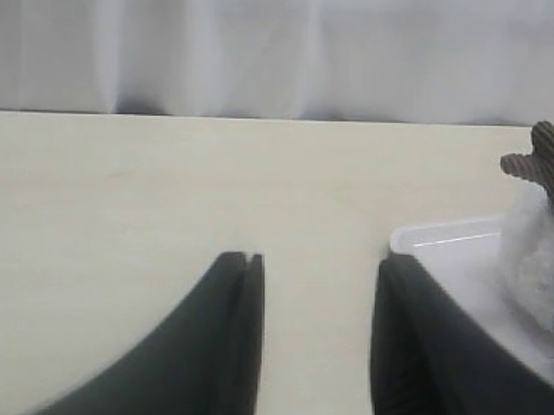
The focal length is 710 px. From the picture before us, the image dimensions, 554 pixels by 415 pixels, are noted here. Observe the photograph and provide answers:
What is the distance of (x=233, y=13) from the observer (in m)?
0.661

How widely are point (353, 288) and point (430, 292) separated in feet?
1.280

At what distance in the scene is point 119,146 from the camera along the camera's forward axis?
63.3 cm

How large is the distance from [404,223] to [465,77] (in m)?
0.264

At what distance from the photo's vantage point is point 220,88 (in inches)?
27.61

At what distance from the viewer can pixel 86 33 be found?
0.634m

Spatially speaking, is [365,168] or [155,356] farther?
[365,168]

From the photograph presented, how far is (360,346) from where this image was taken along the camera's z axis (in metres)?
0.438

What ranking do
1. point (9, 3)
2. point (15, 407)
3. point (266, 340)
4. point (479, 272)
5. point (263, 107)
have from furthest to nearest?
point (263, 107)
point (9, 3)
point (479, 272)
point (266, 340)
point (15, 407)

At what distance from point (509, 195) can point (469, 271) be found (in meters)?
0.153

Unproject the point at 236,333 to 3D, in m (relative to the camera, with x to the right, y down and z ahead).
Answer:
(-0.005, 0.016, 0.093)

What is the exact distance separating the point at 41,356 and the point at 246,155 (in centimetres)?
29.1

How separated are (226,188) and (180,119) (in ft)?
0.470

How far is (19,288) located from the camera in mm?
452

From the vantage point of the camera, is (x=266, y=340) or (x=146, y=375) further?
(x=266, y=340)

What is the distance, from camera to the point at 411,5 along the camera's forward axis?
703mm

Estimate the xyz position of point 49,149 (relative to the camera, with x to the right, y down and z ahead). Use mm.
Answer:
(-189, -49, 612)

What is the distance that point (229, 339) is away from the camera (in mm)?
89

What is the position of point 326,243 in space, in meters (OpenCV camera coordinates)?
(0.037, 0.027, 0.535)

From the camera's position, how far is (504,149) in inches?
29.05

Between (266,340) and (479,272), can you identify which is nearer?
(266,340)

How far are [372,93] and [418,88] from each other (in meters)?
0.053

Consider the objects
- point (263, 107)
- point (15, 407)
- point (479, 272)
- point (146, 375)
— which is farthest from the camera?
point (263, 107)
